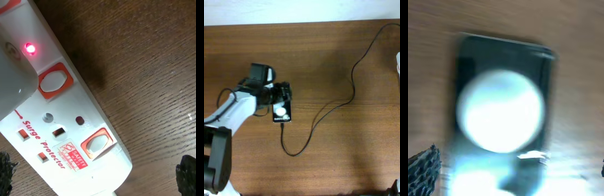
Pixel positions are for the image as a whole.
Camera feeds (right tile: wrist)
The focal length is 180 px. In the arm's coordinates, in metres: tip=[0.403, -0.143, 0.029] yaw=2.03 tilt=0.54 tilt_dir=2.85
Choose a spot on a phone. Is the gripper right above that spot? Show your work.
Phone: at (503, 53)
Where the gripper would land: (507, 143)
Offset right in the picture ≈ -0.003 m
Offset up in the picture ≈ 0.062 m
Picture right, in the arm's axes = (cos(yaw), sin(yaw)) = (cos(2.03), sin(2.03)) = (-0.443, 0.896)
Picture up, in the arm's axes = (-sin(yaw), cos(yaw)) = (-0.896, -0.443)
Move = offset right * picture right + offset up * picture up = -0.003 * (-0.443, 0.896) + 0.062 * (-0.896, -0.443) = (-0.054, -0.030) m
Target = tip + move = (0.403, -0.143) + (-0.054, -0.030) = (0.349, -0.173) m
Distance to move = sqrt((-0.054)^2 + (-0.030)^2) = 0.062 m
Lined up (within 0.02 m)? 0.062 >= 0.02, so no
